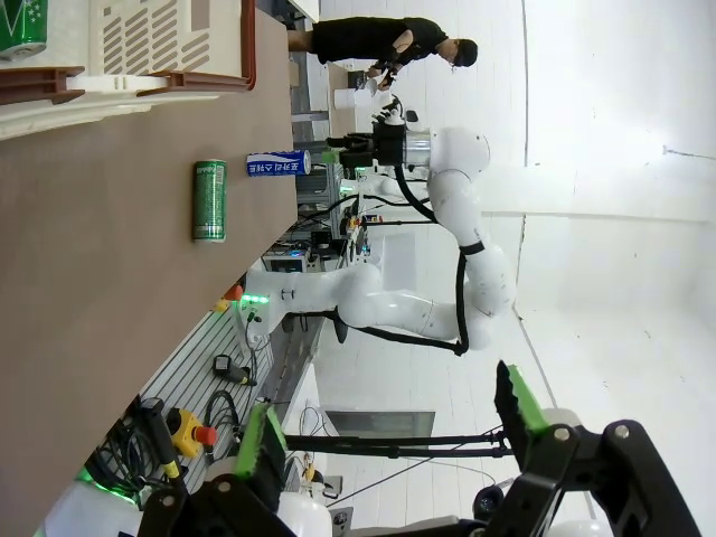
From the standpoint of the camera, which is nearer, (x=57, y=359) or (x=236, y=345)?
(x=57, y=359)

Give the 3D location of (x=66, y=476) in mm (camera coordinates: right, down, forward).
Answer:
(-309, 213, 311)

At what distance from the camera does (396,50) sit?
213.1 centimetres

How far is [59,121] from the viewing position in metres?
0.26

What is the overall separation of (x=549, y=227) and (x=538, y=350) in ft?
4.28

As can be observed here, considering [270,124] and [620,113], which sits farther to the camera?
[620,113]

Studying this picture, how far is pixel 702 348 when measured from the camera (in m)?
3.14

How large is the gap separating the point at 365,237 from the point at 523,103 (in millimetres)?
2112

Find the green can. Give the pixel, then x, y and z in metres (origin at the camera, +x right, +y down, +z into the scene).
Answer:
(210,201), at (-0.234, -0.116, 0.609)

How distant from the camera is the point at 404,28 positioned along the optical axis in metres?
2.10

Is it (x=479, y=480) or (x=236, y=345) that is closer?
(x=236, y=345)

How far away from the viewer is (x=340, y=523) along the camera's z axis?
1100 mm

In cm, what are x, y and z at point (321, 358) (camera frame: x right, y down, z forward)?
(-38.1, 87.9, 419.8)

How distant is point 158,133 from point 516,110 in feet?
12.66

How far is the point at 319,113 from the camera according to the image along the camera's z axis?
2.38 m

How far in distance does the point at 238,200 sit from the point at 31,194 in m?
0.51

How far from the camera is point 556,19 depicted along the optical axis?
3092mm

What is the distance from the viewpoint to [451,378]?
3.64 metres
